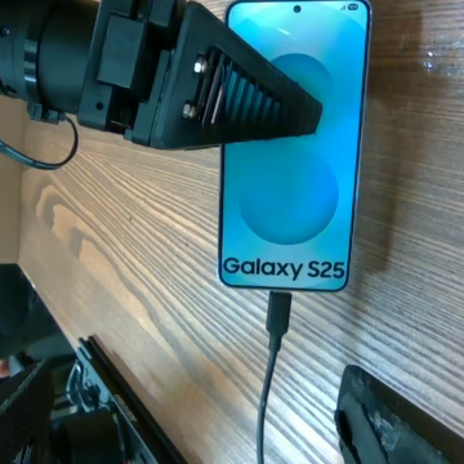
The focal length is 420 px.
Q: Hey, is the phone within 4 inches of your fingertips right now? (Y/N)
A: N
